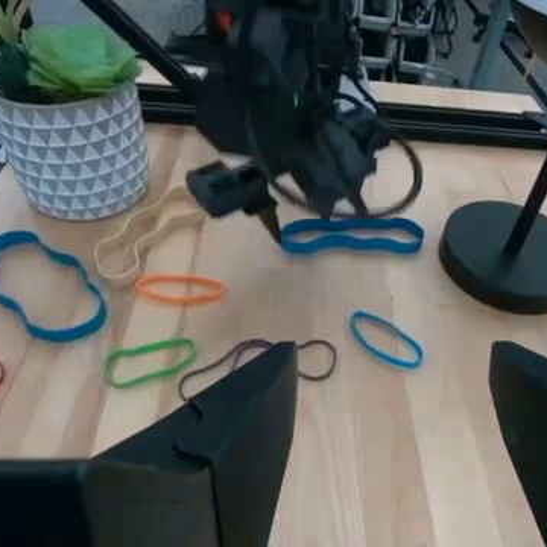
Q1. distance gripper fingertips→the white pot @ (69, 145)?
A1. about 44.0 centimeters

